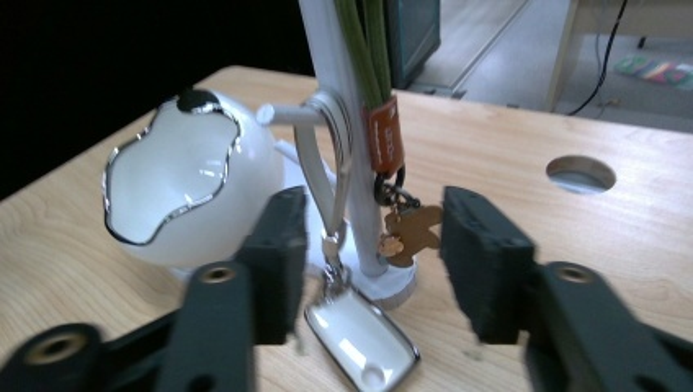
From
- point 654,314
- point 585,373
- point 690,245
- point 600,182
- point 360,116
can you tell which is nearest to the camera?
point 585,373

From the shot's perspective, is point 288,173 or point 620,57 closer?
point 288,173

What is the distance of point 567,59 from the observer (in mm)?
1304

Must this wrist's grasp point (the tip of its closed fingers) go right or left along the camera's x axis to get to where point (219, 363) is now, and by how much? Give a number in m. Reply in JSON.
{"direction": "left", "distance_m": 0.026}

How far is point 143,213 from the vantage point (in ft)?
0.929

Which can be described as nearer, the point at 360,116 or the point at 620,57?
the point at 360,116

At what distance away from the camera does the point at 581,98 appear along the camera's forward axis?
1.414 meters

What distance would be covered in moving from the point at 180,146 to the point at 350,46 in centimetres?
21.5

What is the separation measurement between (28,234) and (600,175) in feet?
1.790

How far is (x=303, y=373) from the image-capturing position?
0.706ft

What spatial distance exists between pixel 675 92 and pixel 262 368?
5.942ft

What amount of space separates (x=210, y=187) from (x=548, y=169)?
0.292 meters

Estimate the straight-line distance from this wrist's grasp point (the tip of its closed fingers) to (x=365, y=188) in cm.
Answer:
7.8

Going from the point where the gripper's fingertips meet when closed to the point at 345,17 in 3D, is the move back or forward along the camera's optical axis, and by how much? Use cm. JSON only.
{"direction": "forward", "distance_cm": 1.8}

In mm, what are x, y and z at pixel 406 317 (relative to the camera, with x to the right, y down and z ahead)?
(39, 79, 229)

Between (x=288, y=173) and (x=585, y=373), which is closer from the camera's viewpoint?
(x=585, y=373)

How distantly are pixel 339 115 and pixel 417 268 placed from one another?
5.54 inches

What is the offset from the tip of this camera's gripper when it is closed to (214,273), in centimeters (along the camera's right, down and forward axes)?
(-3.5, 0.9, -4.2)

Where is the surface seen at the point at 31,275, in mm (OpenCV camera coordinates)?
(-285, 72, 320)

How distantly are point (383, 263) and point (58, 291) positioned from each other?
0.920 feet

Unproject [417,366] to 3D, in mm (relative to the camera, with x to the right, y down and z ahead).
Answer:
(42, 100, 206)

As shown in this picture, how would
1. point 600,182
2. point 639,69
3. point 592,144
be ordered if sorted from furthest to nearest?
point 639,69 > point 592,144 > point 600,182

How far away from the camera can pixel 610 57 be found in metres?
1.601

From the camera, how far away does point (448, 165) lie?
328mm

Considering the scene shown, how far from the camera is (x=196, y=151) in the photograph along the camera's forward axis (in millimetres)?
299

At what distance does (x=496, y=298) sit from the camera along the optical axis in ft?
0.240

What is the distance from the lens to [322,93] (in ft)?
0.489
